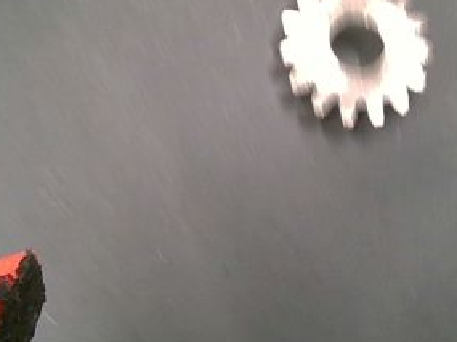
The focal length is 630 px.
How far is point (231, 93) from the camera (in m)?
0.185
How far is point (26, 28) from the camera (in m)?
0.181
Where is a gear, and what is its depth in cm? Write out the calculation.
Position in the image: (332, 82)
Edges: (291, 69), (423, 23)
Apparent size = √((423 − 291)² + (69 − 23)²) = 140 px
True size ≈ 3.8 cm
Distance from the camera = focal length × true size / apparent size = 630 × 3.8 / 140 = 17.1 cm
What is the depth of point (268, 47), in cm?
18.7
